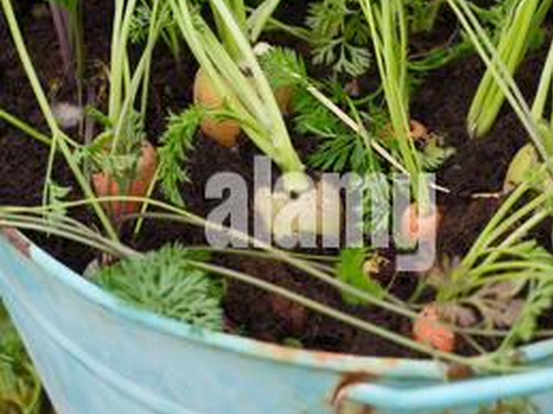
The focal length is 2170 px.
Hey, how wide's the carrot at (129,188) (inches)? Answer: about 1.2 inches
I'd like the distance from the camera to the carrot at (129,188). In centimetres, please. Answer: about 117.1 centimetres
